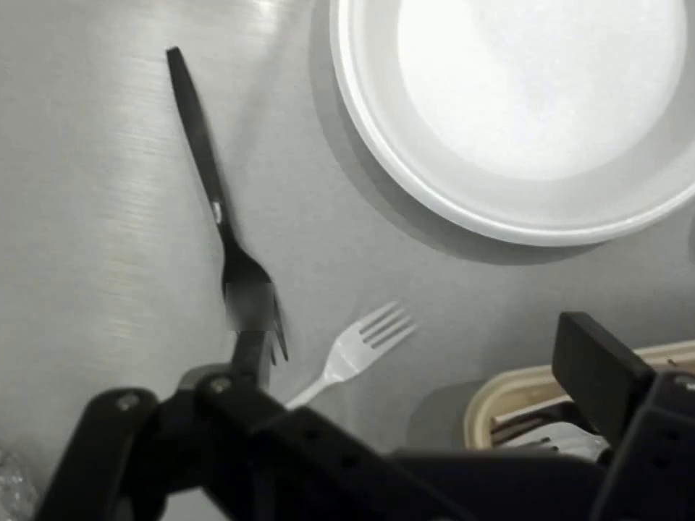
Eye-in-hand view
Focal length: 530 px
| distance camera to the surface at (x=313, y=163) | 11.4 inches |
| real distance the surface at (x=53, y=438) to the surface at (x=643, y=79) | 14.9 inches |
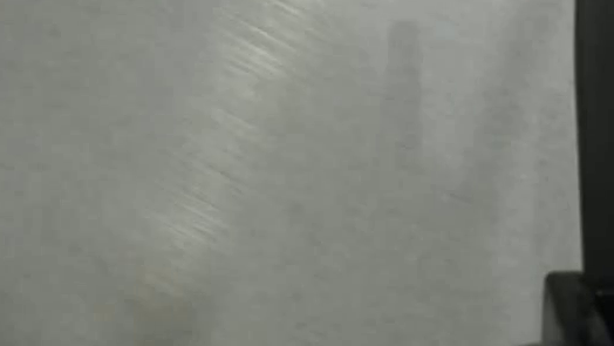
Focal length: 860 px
| distance camera to the surface at (x=90, y=307) | 11.4 inches |
| real distance the surface at (x=254, y=345) to the surface at (x=557, y=332) | 5.8 inches |
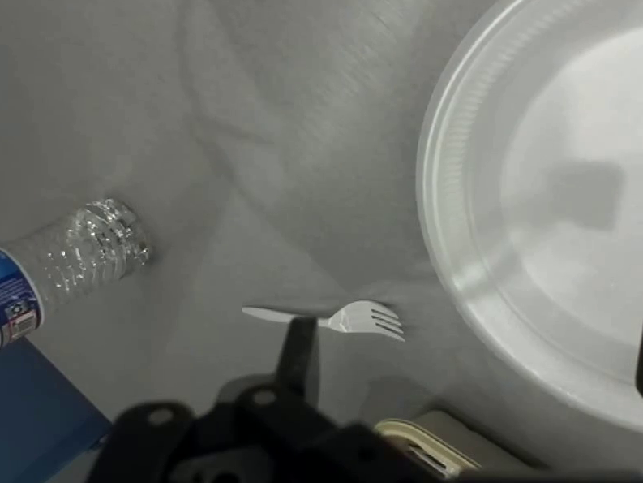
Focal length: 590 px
| distance camera to the surface at (x=461, y=194) | 11.7 inches |
| real distance the surface at (x=511, y=396) to the surface at (x=461, y=194) | 5.4 inches |
